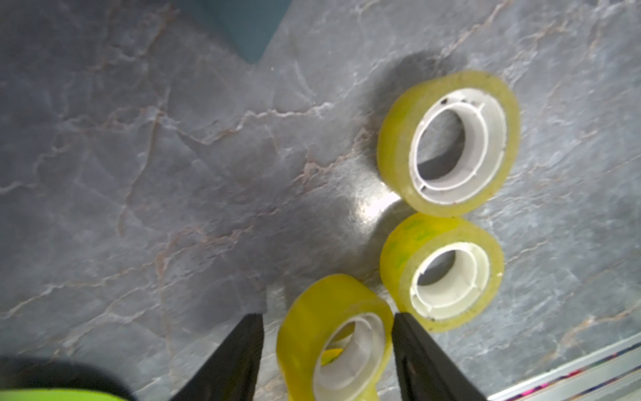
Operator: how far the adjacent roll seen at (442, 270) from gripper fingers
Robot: ~6.3 centimetres.
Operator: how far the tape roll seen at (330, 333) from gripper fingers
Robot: ~1.6 centimetres.
